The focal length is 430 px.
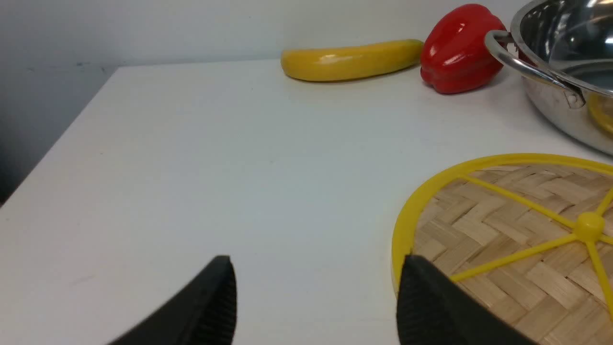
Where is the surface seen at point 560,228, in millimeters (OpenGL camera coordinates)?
(160, -32, -276)

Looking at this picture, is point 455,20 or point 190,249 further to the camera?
point 455,20

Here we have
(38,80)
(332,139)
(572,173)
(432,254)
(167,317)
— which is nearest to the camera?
(167,317)

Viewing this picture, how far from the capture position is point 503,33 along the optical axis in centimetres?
39.1

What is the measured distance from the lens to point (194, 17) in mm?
527

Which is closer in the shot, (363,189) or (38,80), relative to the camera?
(363,189)

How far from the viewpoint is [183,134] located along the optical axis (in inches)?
16.99

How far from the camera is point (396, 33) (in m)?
0.53

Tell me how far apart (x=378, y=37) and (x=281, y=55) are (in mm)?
123

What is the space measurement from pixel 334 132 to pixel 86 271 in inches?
9.42

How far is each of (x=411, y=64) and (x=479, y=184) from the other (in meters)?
0.22

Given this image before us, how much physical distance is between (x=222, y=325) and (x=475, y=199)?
0.25 m

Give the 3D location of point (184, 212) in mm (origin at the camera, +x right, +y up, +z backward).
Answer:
(-98, -27, -342)

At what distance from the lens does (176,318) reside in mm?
83

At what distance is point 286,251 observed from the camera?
303 millimetres

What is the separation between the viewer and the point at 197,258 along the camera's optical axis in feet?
1.00

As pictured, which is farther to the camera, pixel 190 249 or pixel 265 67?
pixel 265 67

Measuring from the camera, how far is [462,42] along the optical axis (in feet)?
1.37

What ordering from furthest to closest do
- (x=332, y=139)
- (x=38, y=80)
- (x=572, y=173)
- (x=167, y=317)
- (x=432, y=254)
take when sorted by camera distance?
(x=38, y=80) → (x=332, y=139) → (x=572, y=173) → (x=432, y=254) → (x=167, y=317)

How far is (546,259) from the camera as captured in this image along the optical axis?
259 mm

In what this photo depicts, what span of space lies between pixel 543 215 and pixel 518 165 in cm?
6.4

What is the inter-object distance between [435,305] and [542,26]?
0.44 m

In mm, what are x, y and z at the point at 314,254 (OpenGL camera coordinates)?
(5, -53, -298)
